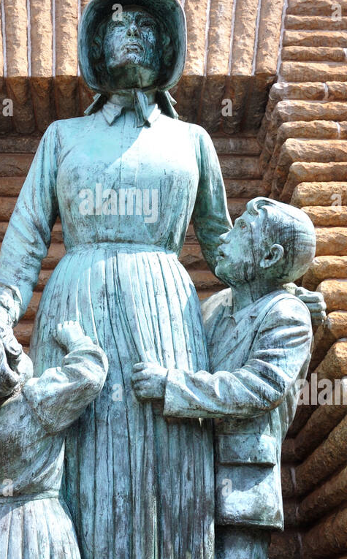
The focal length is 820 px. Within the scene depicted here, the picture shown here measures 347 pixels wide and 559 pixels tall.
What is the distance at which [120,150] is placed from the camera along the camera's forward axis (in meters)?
3.20

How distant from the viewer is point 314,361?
13.1 ft

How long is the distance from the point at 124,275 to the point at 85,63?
1.07 m

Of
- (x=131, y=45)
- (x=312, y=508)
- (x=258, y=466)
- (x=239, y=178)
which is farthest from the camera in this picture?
(x=239, y=178)

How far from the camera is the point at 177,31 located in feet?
11.4

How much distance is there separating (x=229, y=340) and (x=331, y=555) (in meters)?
1.36

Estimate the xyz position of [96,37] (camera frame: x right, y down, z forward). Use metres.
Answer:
(-0.34, -1.05, 3.51)

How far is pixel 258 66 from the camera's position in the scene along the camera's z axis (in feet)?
15.2

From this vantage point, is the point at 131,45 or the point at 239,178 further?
the point at 239,178

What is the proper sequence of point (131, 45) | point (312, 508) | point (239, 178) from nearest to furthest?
point (131, 45) < point (312, 508) < point (239, 178)

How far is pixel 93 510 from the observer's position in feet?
8.71

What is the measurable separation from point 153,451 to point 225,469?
0.25 m

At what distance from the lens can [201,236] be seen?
3517mm

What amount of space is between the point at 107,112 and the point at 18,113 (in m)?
1.63

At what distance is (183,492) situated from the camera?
2.68 m

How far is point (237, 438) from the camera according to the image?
277 cm

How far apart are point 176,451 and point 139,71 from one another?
1.57 meters

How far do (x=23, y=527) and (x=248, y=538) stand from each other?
0.76 m

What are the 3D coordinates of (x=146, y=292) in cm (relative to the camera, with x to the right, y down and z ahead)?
(-10, 5, 293)

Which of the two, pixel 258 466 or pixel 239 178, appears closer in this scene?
pixel 258 466

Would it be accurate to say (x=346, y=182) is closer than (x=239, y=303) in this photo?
No

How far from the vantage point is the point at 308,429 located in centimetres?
404

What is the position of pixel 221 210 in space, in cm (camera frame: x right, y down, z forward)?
(20, -30, 349)
